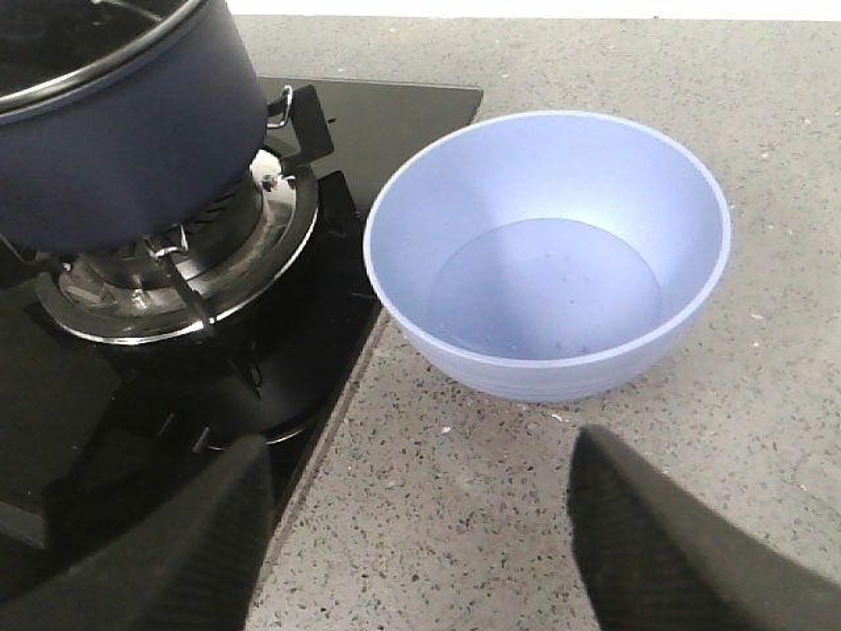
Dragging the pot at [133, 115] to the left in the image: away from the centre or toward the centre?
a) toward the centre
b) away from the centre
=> b
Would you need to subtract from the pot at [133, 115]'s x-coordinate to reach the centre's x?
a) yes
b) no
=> b
